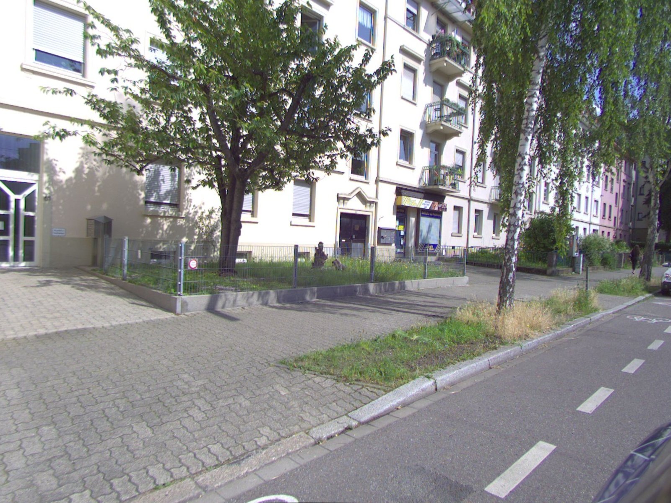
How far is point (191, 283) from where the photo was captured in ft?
25.0

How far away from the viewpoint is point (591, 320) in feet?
29.8

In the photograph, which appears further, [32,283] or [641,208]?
[641,208]

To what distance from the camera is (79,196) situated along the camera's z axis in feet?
34.9

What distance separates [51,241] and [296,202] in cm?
857

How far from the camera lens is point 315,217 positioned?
16952mm

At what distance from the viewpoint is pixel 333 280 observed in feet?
31.0

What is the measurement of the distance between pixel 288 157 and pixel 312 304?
12.3 ft

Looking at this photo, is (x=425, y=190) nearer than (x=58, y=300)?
No

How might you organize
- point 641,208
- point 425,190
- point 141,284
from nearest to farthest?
1. point 141,284
2. point 425,190
3. point 641,208

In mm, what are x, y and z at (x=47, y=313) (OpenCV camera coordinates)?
(-4207, 870, 5848)

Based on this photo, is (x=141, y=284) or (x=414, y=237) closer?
(x=141, y=284)

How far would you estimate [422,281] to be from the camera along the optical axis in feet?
38.9

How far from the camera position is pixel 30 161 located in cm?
995

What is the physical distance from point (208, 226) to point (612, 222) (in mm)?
54984

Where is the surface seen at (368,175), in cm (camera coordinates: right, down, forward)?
(152, -341, 1938)

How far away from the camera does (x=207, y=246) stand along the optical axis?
13.4 meters

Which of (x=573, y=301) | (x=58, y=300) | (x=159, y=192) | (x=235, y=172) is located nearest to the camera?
(x=58, y=300)

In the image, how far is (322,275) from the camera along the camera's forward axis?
32.1ft

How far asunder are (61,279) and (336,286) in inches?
228

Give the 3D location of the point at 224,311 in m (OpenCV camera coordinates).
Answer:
(-1.85, 0.97, 6.88)

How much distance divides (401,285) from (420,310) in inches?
108

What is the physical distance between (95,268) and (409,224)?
15.6 metres
